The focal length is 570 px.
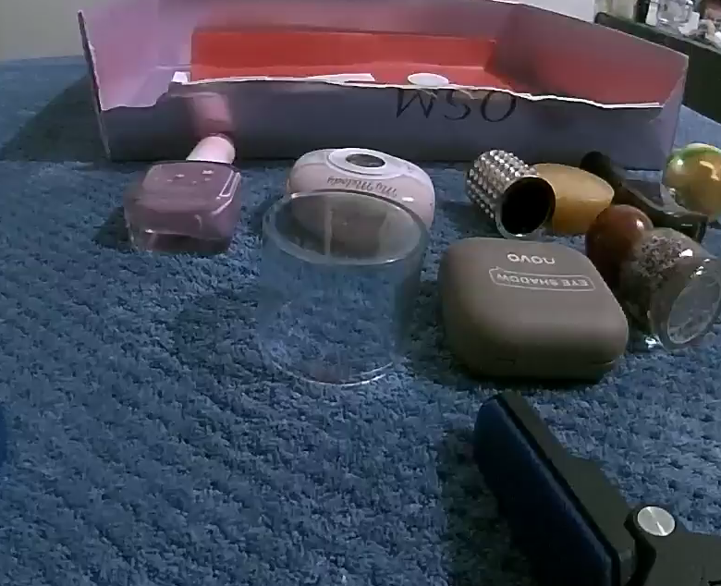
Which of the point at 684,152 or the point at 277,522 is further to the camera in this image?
the point at 684,152

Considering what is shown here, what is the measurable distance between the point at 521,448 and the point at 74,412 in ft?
0.298

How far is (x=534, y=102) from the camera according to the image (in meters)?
0.246

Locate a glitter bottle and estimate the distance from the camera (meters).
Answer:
[672,284], 0.147 meters

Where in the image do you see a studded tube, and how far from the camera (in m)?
[506, 191], 0.194 m

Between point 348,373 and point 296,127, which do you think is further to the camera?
point 296,127

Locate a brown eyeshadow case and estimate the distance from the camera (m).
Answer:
[529, 307], 0.135 m

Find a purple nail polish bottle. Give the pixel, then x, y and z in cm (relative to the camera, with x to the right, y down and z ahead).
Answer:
(184, 205), at (-5.4, -2.7, 16.7)

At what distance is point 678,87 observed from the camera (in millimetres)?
273

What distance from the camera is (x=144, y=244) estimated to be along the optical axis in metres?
0.170

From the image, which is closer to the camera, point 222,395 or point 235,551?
point 235,551

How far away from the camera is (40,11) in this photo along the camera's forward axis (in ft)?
3.781

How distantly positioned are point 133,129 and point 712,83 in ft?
4.354

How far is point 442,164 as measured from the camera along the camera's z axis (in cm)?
26.4

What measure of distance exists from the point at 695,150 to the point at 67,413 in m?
0.273

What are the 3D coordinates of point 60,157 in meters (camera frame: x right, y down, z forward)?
(-0.136, -0.061, 0.230)

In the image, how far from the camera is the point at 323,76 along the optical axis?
39.7 cm

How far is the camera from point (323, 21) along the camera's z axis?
41.4 cm

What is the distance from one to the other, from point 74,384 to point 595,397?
0.414ft

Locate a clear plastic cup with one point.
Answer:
[341, 293]

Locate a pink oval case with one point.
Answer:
[362,191]

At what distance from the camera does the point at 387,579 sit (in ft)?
0.298

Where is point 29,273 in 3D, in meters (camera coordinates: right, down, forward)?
(-0.099, -0.005, 0.152)
